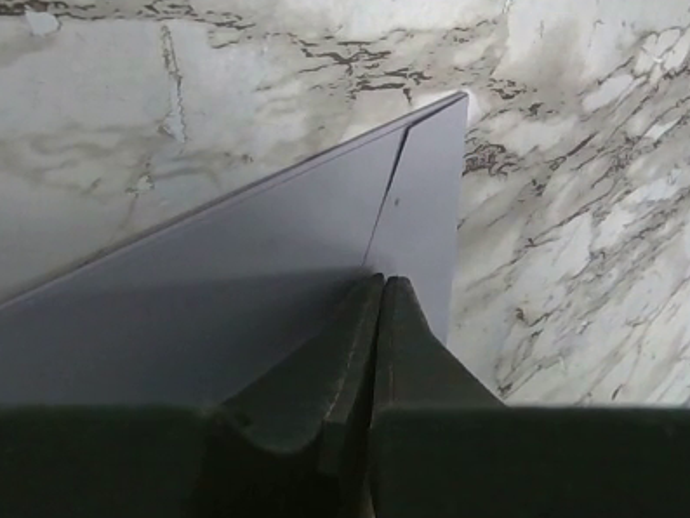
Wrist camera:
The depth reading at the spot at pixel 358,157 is 12.9 cm.
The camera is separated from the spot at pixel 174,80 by 9.7 cm.
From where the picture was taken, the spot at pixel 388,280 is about 14.2 cm away.
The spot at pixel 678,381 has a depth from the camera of 44.5 cm.
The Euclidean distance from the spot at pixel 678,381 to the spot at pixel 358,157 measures 39.9 cm.
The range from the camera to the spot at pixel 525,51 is 14.7 cm.
